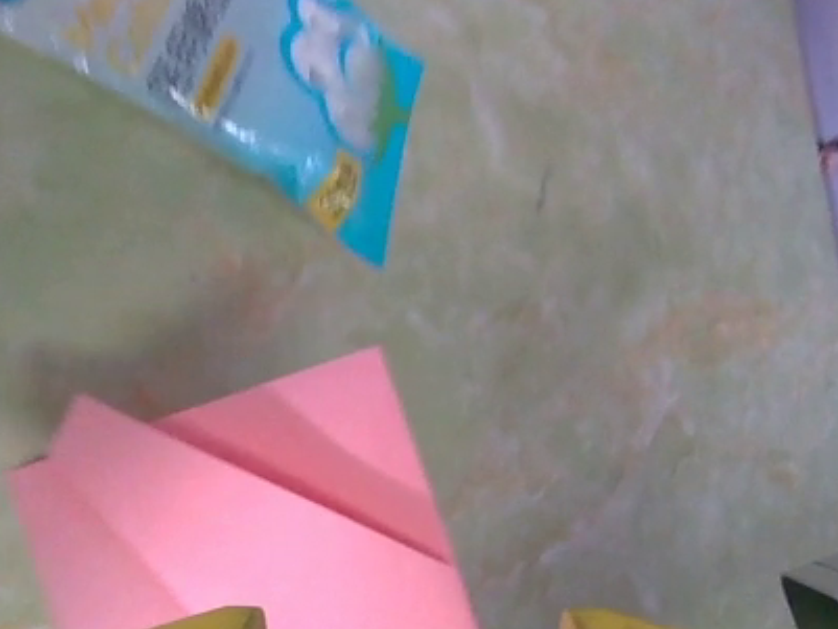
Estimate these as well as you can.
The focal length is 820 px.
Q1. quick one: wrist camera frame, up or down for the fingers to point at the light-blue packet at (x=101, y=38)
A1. The gripper should go up.

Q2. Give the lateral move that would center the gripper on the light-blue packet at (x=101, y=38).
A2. Maybe 0.081 m to the left.

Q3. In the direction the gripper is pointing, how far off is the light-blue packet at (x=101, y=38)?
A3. Approximately 0.150 m.

